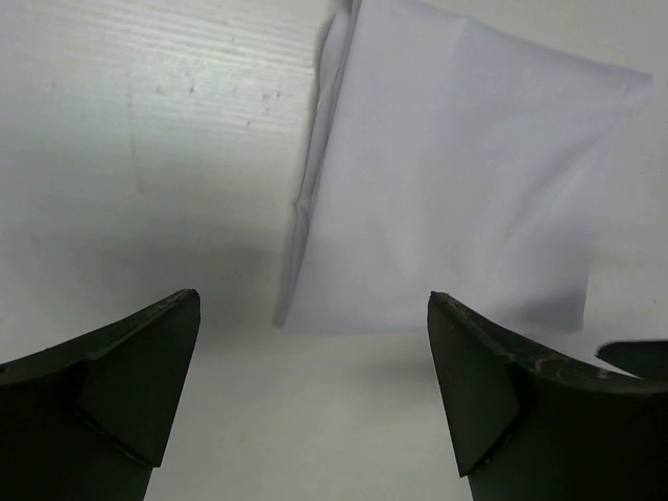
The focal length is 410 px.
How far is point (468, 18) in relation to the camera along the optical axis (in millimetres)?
264

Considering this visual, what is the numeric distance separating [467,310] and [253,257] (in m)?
0.171

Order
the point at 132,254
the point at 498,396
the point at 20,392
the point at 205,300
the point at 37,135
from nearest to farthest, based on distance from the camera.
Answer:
the point at 20,392 < the point at 498,396 < the point at 37,135 < the point at 132,254 < the point at 205,300

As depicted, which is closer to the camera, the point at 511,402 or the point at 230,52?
the point at 511,402

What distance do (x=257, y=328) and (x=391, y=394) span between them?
133 millimetres

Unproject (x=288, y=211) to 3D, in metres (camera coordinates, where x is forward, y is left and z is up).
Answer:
(0.264, 0.024, 0.028)

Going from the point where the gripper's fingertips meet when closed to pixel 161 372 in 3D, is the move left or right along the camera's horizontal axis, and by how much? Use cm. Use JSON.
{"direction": "left", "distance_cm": 4.2}

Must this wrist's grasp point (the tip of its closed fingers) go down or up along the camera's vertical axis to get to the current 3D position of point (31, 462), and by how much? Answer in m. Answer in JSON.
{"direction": "down", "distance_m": 0.019}

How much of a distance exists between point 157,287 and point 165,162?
7.6cm

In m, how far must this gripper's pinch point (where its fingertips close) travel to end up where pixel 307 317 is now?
0.145

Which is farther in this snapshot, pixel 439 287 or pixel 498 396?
pixel 439 287

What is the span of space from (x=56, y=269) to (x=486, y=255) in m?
0.297

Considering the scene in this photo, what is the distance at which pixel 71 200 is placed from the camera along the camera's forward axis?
0.732 feet

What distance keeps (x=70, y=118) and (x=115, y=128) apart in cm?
2.1

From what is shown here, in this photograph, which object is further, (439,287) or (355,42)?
(439,287)

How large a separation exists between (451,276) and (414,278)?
3.3cm

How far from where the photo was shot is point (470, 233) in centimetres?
31.5

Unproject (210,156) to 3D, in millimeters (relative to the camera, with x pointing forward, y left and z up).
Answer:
(239, 68, 58)

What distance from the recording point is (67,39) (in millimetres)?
202

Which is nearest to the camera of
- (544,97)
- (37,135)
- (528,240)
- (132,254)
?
(37,135)

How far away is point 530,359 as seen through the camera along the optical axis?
3.32 inches

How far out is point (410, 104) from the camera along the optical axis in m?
0.269

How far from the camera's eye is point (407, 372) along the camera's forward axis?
0.336m

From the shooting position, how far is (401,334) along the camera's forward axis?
1.057 ft

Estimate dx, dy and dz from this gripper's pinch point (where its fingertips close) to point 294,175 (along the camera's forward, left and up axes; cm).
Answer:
(10.9, 1.4, 6.6)

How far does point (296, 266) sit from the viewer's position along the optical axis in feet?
0.910

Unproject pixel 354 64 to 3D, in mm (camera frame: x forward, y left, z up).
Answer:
(250, -17, 117)
